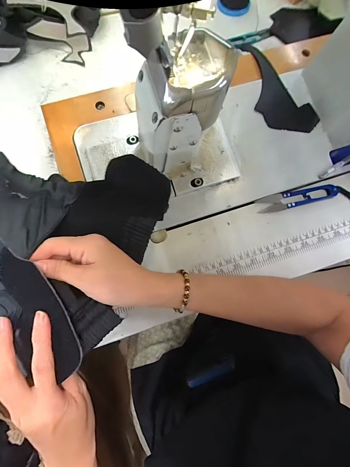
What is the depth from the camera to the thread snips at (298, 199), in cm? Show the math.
Edges: (257, 212), (339, 191)
Physical span parallel to the image plane ≈ 12.1 cm
Span in the image = √((339 - 257)² + (212 - 191)²) = 85 px
Focal length ≈ 240 px
Depth = focal length × physical span / span in the image = 240 × 12.1 / 85 = 34.2 cm
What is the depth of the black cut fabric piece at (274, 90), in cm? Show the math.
Edges: (238, 46), (314, 127)
Physical span parallel to the image plane ≈ 16.8 cm
Span in the image = √((314 - 238)² + (127 - 46)²) = 111 px
Depth = focal length × physical span / span in the image = 240 × 16.8 / 111 = 36.3 cm
